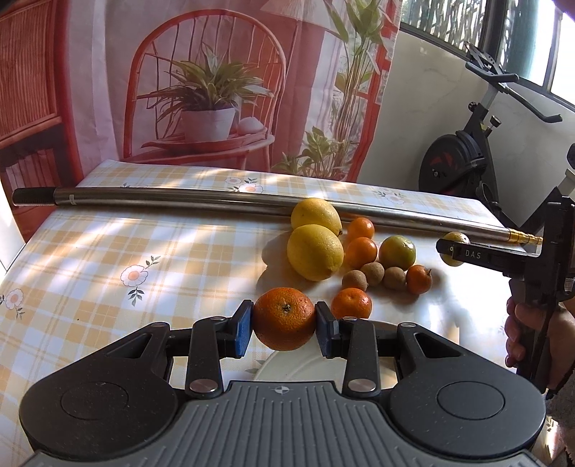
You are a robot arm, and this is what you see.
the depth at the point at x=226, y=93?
~56.7 centimeters
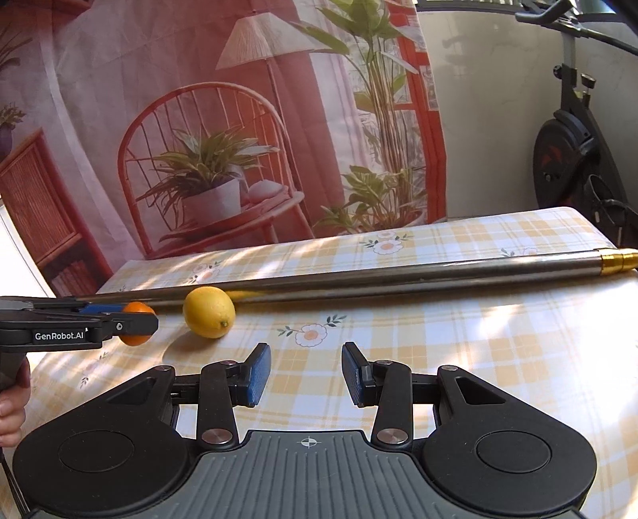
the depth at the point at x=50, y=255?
~55.1 centimeters
